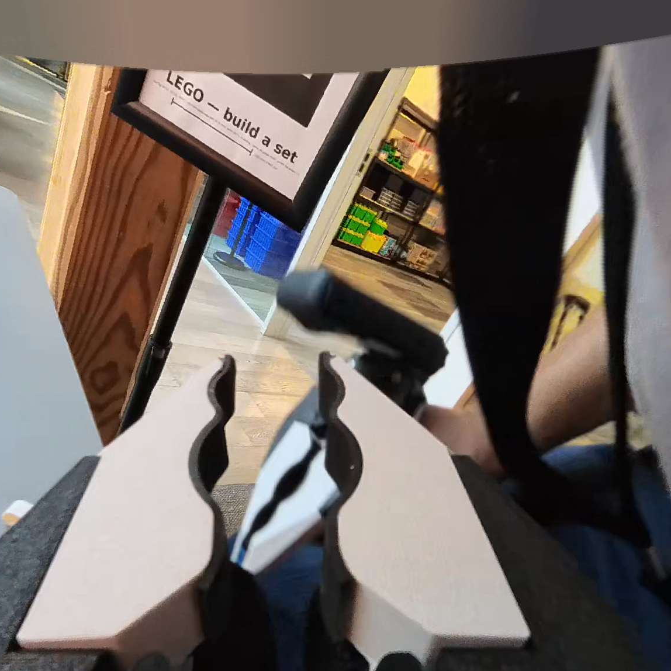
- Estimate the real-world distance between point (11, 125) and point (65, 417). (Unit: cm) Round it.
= 458
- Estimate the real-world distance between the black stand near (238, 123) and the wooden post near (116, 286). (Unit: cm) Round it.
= 37
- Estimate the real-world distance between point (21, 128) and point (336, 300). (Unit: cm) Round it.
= 468
